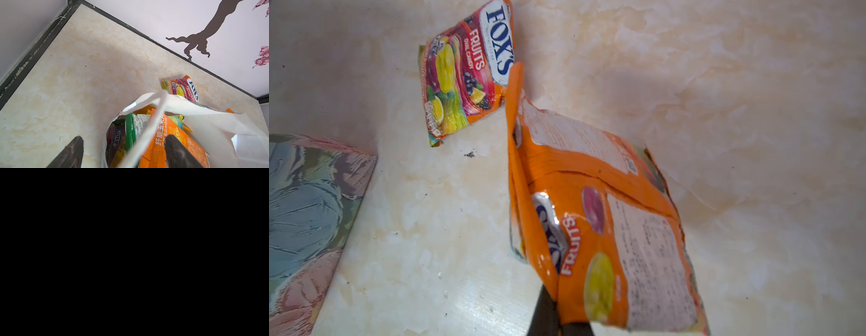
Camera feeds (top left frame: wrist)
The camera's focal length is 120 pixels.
**Looking at this photo, what's the depth of the paper bag at 218,136?**
23.8 cm

**the depth at the spot at 206,158?**
23.6 cm

**Estimate how far from the lens the spot at 241,165 is.**
20.9 cm

**Which of the spot at 209,102 and the spot at 254,9 is at the front, depth-wise?**
The spot at 254,9

